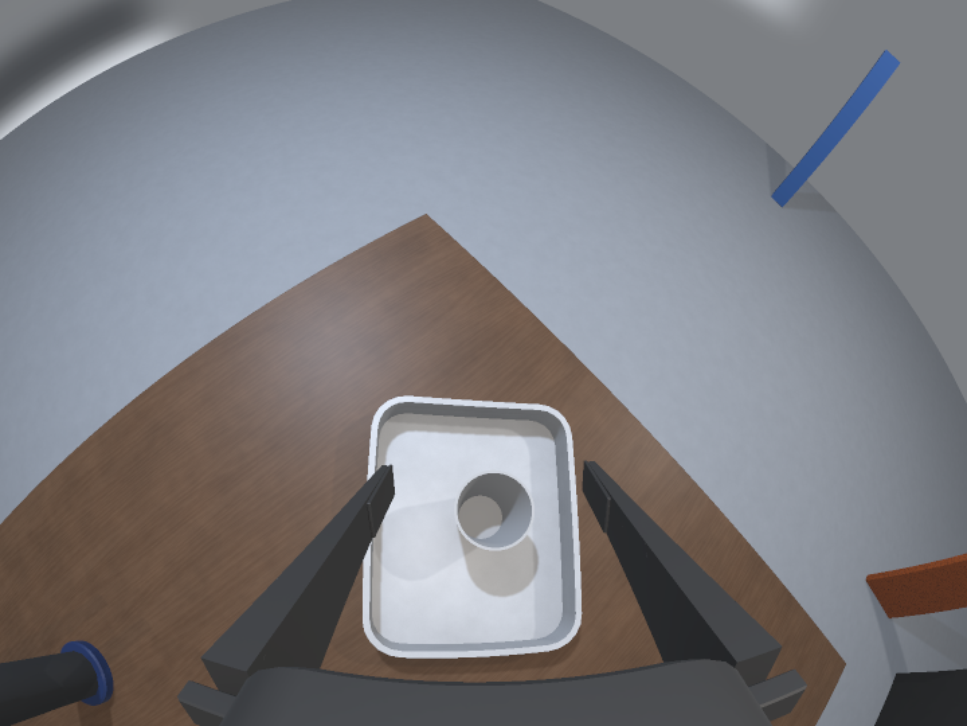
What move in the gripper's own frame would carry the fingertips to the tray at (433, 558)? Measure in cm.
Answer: 6.1 centimetres left; 21.1 centimetres down; 24.5 centimetres forward
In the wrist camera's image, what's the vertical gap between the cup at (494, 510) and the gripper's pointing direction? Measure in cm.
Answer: 16.7 centimetres down
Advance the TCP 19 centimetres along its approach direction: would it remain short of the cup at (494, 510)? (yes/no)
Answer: yes
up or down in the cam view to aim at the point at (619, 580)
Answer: down
